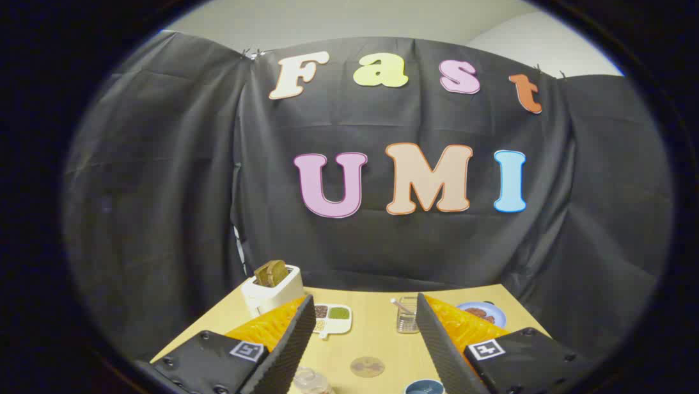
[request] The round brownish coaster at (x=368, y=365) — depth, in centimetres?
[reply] Depth: 35.1 centimetres.
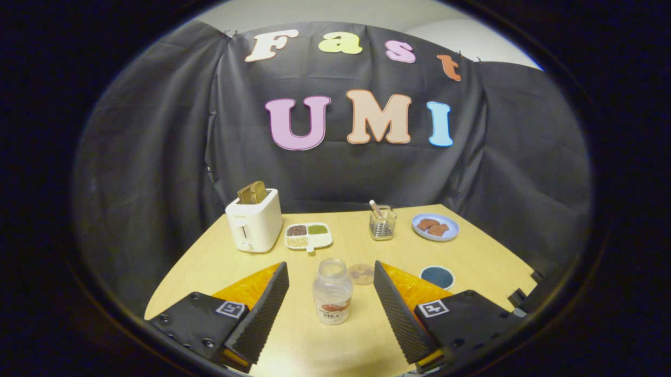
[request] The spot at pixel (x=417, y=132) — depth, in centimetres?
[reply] Depth: 81.1 centimetres.
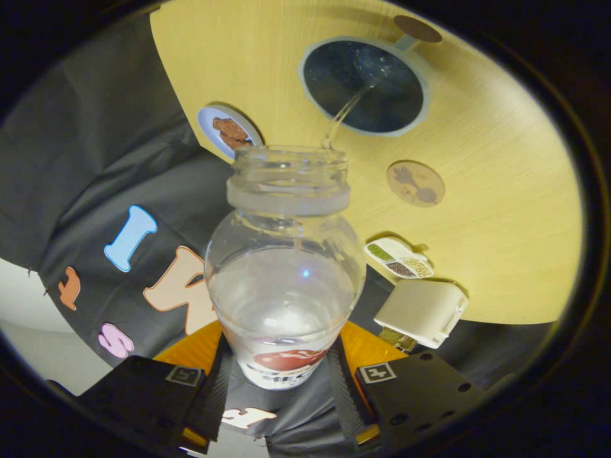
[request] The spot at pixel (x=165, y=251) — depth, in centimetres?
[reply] Depth: 62.6 centimetres.
